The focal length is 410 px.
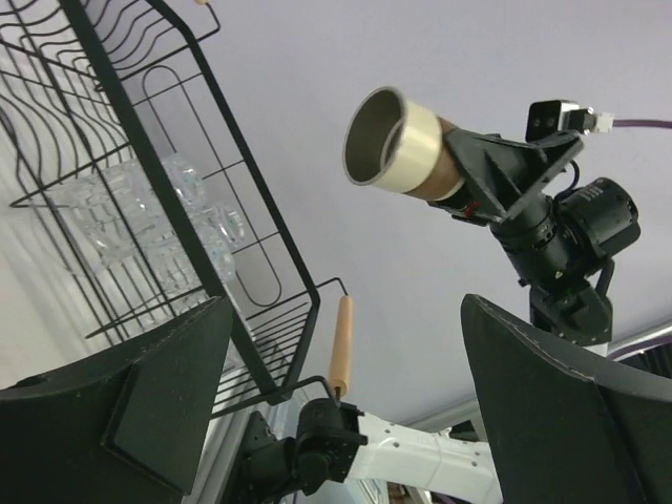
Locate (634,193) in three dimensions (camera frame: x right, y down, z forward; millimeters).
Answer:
(517, -104, 714)

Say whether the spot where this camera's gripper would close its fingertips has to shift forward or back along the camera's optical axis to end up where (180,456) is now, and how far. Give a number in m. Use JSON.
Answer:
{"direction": "back", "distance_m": 0.044}

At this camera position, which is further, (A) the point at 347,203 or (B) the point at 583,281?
(A) the point at 347,203

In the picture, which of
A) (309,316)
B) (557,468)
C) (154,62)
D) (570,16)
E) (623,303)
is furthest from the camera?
(623,303)

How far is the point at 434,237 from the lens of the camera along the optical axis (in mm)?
736

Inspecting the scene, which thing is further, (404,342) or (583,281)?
(404,342)

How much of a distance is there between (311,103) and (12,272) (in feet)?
1.641

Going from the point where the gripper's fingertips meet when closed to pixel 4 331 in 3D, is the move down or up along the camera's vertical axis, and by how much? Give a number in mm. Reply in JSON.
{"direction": "down", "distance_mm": 38}

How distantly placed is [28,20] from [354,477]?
2.113ft

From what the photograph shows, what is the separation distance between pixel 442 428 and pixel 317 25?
2.518ft

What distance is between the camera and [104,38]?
60.6cm

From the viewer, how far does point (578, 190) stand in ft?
1.346

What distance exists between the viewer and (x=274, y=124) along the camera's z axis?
695 mm

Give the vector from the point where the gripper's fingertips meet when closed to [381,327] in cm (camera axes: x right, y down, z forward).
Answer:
(7.5, 12.1, 62.7)

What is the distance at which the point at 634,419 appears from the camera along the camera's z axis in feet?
0.190

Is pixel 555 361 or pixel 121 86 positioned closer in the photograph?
pixel 555 361

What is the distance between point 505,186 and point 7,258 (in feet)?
1.316

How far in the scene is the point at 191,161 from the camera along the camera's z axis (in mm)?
647

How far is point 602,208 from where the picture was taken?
39.3 centimetres

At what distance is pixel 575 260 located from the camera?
40.2 centimetres

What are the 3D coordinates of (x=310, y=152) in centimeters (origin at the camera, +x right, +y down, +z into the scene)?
(-5.3, -17.2, 70.5)

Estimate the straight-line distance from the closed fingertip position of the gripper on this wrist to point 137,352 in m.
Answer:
0.074

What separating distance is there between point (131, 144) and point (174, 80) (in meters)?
0.392

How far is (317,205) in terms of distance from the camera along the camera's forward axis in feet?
2.382

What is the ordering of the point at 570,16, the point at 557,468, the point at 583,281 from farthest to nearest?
the point at 570,16 > the point at 583,281 > the point at 557,468

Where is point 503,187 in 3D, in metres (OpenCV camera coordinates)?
(0.132, -0.053, 0.332)

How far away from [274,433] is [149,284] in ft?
0.963
